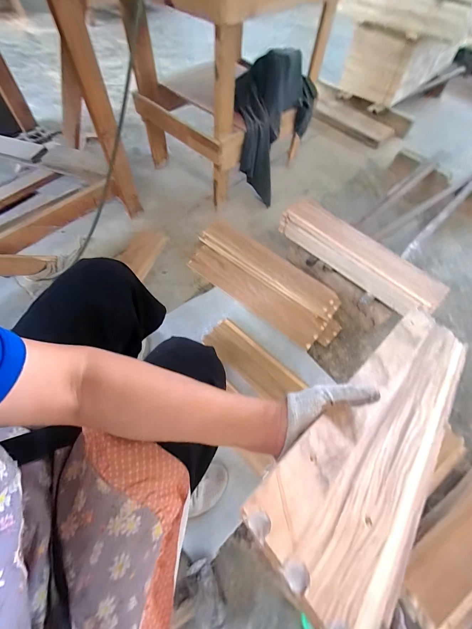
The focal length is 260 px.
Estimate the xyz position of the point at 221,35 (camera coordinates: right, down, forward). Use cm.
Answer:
(-3.7, -70.6, 66.5)

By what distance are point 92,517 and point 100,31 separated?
2876 mm

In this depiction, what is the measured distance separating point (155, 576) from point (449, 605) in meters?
0.593

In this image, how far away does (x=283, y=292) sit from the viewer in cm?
91.7

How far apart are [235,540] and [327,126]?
5.986 feet

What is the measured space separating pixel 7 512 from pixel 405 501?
1.148ft

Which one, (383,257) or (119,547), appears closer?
(119,547)

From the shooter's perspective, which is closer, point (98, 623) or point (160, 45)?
point (98, 623)

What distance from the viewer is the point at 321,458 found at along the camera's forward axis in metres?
0.257

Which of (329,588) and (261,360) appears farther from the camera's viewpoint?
(261,360)

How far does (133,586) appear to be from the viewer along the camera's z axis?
29.4 centimetres

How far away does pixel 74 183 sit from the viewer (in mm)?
1069

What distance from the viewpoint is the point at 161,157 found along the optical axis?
121.0 cm

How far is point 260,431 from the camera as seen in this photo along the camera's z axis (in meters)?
0.294

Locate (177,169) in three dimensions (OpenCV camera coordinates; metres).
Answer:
(-0.282, -0.695, 1.263)

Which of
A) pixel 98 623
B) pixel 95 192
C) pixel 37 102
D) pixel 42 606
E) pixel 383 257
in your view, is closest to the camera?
pixel 42 606

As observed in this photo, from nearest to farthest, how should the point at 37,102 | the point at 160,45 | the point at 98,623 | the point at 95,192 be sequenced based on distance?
the point at 98,623, the point at 95,192, the point at 37,102, the point at 160,45

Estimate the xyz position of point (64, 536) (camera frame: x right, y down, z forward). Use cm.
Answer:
(-17.9, 23.1, 27.5)

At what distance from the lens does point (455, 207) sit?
1.155 m

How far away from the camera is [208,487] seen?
2.062 ft

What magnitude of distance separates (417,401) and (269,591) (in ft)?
1.834

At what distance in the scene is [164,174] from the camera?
4.168ft

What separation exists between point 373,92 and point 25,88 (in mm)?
2033
